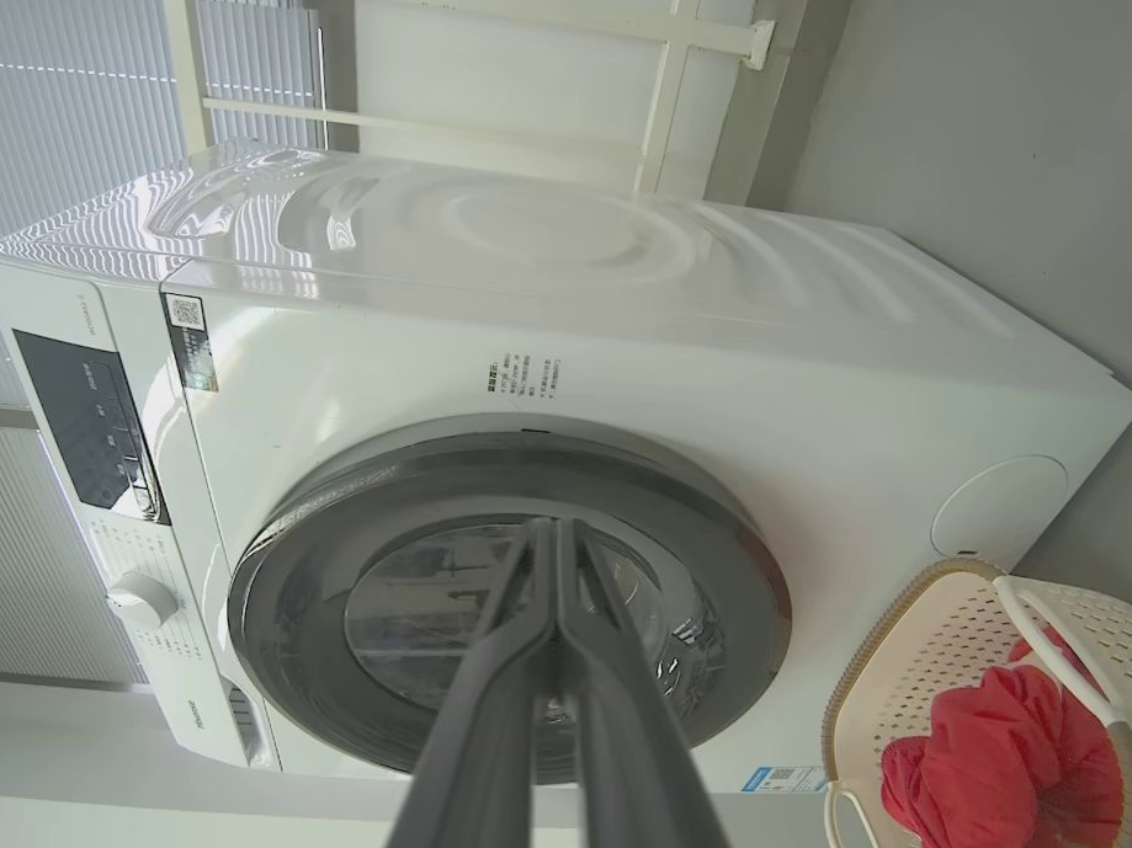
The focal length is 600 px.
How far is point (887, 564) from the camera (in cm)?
49.0
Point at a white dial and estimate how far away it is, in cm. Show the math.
Location: (139, 598)
Opposite edges: (119, 578), (164, 622)
Apparent span = sqrt((164 - 119)^2 + (622 - 578)^2) = 63 px
Physical span: about 5.3 cm
Depth = focal length * physical span / apparent span = 600 * 5.3 / 63 = 50.5 cm
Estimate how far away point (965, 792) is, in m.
0.411
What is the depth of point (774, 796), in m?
0.688
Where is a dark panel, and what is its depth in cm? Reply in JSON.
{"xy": [88, 421], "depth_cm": 43.0}
